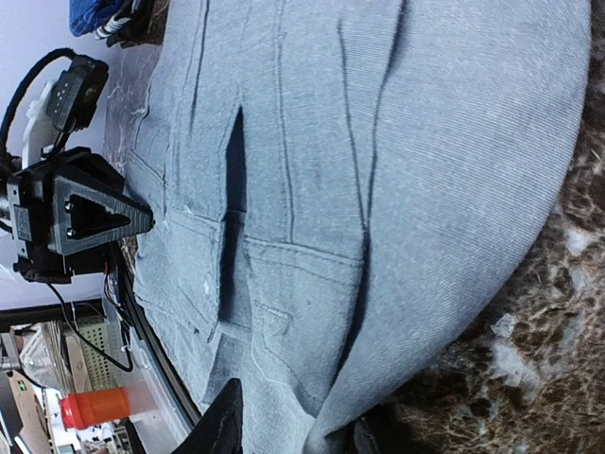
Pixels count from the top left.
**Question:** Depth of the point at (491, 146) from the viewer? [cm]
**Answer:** 5.4 cm.

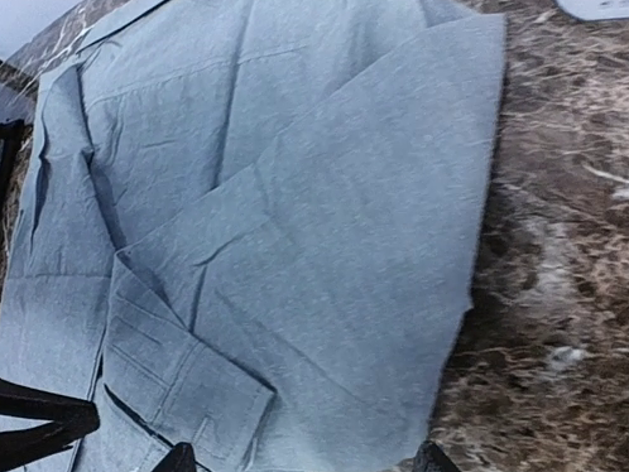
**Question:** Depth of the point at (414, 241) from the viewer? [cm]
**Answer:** 15.7 cm.

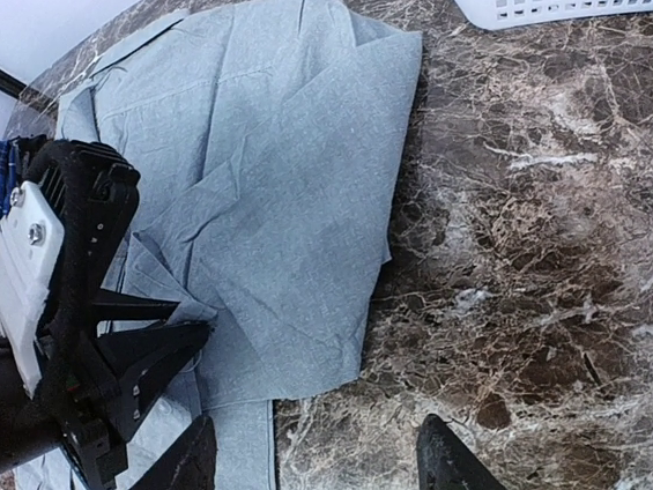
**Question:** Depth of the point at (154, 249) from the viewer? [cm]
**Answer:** 26.2 cm.

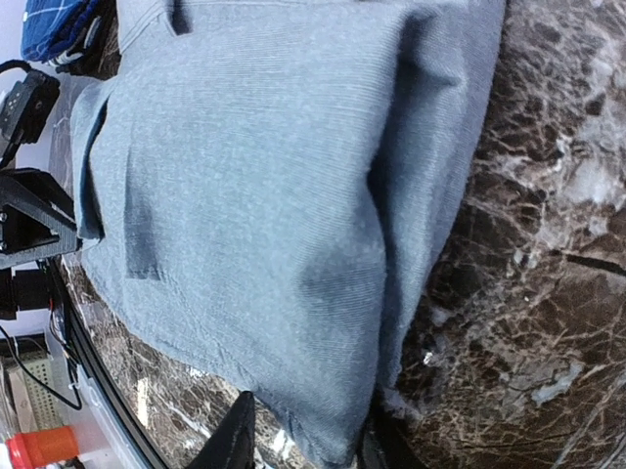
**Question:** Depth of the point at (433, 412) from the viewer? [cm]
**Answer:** 8.2 cm.

